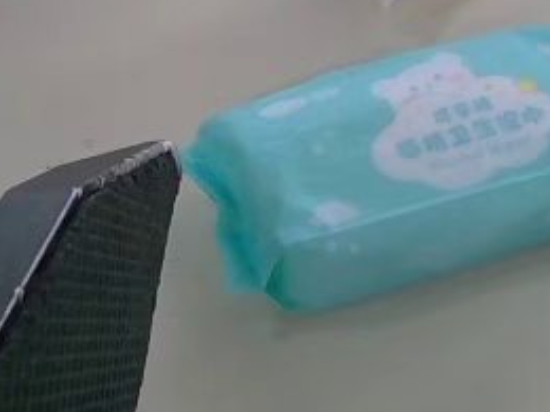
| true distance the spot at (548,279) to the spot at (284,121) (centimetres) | 7 |
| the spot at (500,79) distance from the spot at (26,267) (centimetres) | 13 |
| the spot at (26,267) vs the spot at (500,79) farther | spot at (500,79) |
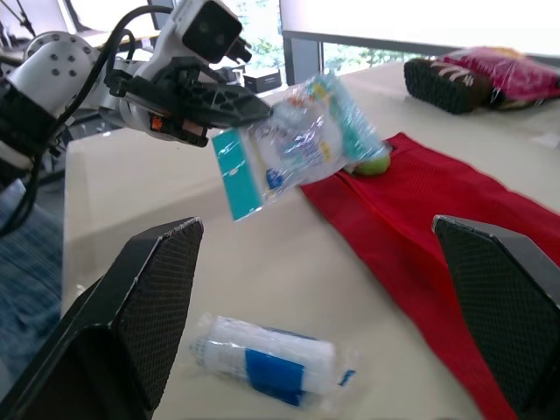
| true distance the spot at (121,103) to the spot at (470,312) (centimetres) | 30 |
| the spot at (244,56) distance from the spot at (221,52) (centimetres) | 3 |
